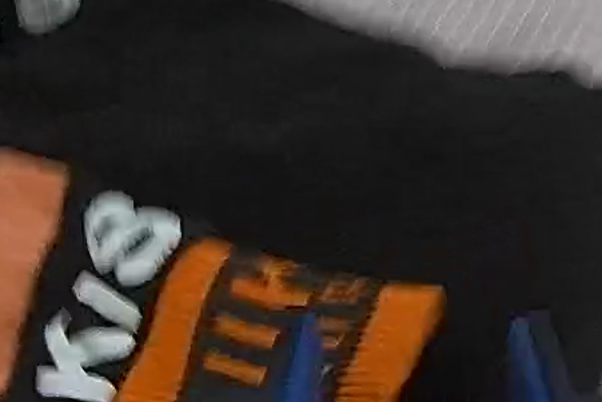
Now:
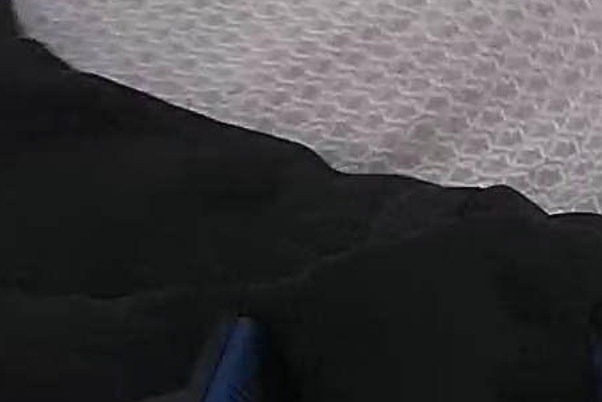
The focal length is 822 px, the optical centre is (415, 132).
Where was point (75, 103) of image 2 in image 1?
out of view
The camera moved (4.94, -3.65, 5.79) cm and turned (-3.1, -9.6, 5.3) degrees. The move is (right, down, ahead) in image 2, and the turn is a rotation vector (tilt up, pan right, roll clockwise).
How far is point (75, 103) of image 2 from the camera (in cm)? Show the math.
Same point in image 1: out of view, so can't triangulate
Depth ~ 14.6 cm
